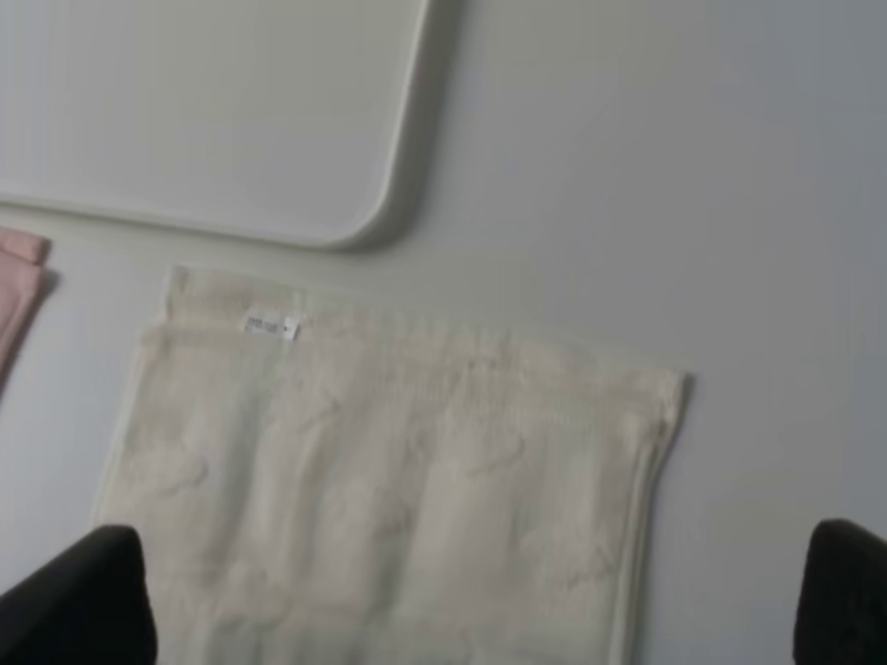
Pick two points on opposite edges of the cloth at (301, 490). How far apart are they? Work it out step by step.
True size ~ 25.0 cm
Edges: (114, 451), (640, 562)
Size in pixels = sqrt((640 - 114)**2 + (562 - 451)**2) = 538 px
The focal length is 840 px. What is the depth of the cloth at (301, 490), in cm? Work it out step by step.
Distance = focal length * true size / size in pixels = 840 * 25.0 / 538 = 39.0 cm
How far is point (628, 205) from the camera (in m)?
0.403
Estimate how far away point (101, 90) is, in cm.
44.1
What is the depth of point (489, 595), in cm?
37.5
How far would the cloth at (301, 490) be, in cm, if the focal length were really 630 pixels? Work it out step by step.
Distance = focal length * true size / size in pixels = 630 * 25.0 / 538 = 29.3 cm
